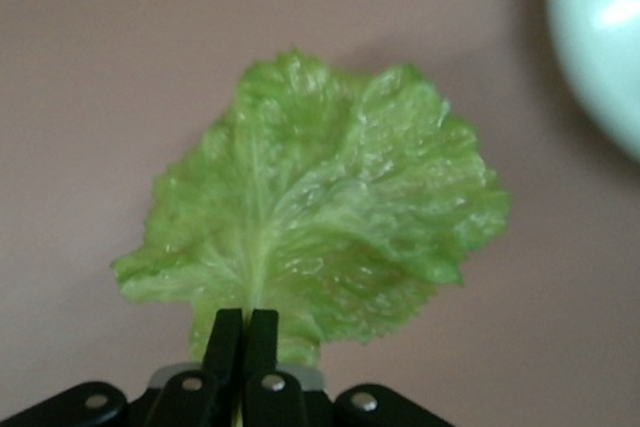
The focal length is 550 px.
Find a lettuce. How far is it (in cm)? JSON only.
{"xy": [318, 209], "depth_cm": 17.8}
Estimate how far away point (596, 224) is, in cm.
28.3
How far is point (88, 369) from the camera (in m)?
0.308
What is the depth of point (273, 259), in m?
0.174
